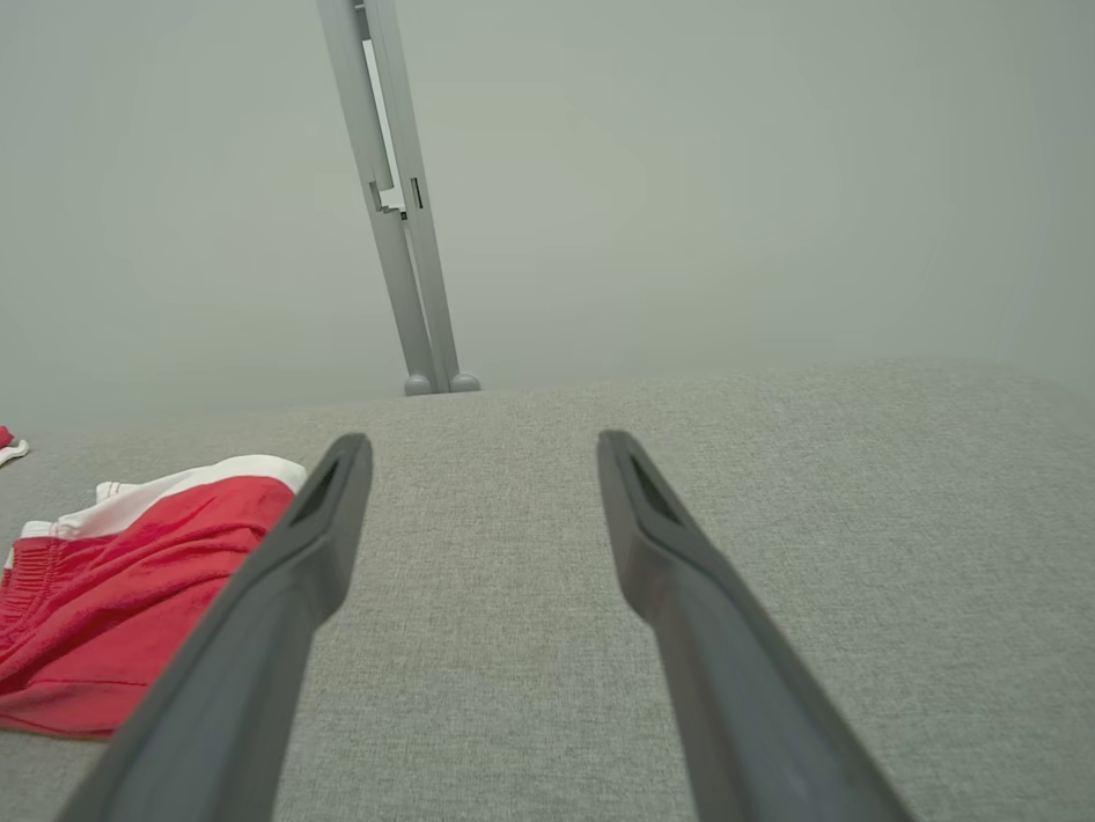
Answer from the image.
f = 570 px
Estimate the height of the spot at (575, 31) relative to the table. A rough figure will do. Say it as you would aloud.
Ten inches.
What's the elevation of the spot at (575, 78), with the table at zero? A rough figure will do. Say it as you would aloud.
Eight inches.
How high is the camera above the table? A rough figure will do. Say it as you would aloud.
Nine inches.
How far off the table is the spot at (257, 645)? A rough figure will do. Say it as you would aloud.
Seven inches.
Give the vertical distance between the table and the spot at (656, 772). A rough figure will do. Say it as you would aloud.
Zero inches.
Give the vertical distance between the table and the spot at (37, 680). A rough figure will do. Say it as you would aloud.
One inch.
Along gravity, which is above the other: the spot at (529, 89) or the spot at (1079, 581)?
The spot at (529, 89).
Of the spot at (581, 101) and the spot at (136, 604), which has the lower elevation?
The spot at (136, 604).
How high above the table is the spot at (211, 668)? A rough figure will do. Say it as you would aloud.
Seven inches.
